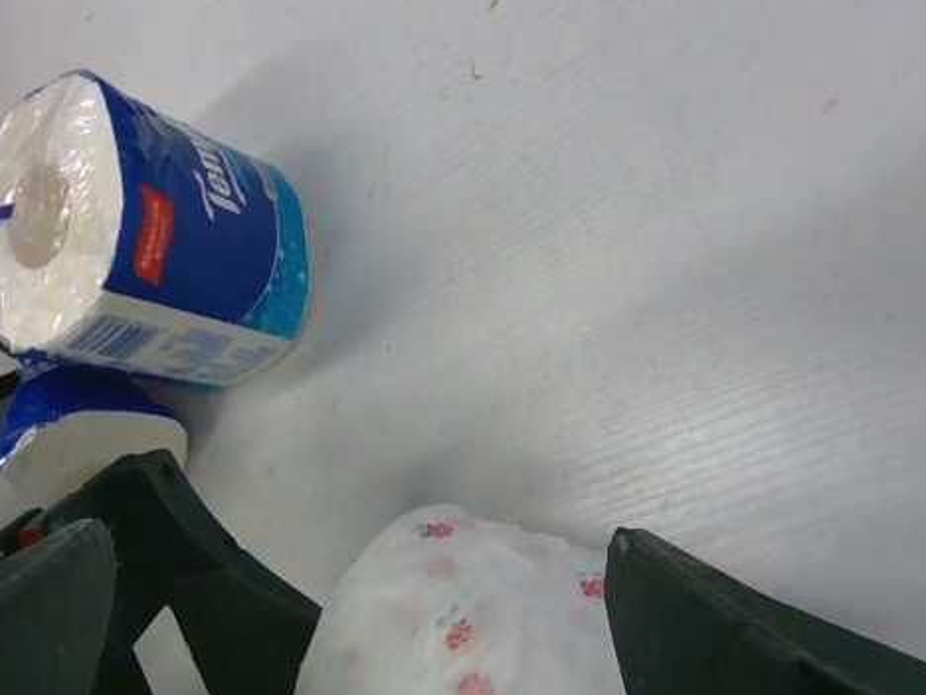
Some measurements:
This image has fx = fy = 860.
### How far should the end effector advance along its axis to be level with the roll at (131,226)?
Around 16.5 centimeters.

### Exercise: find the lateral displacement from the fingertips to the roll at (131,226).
8.1 centimeters left.

